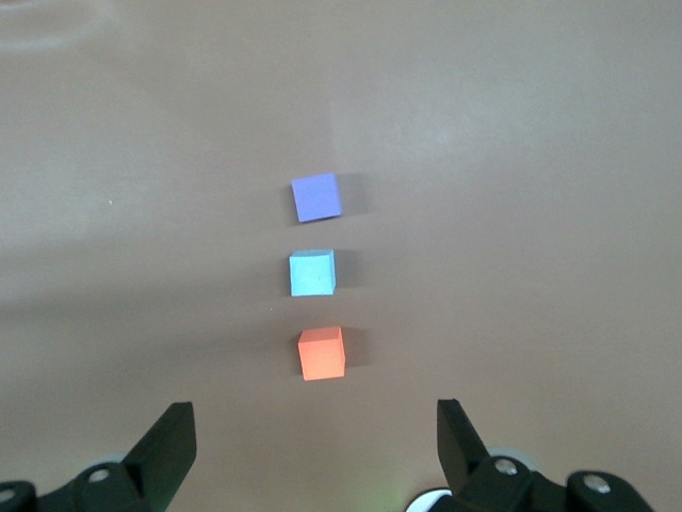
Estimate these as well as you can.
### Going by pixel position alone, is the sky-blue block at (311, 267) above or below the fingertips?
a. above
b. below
a.

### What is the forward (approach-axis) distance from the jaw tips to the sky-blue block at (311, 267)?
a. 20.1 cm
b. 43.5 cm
b.

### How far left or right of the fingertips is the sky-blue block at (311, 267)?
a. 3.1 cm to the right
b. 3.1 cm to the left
b.

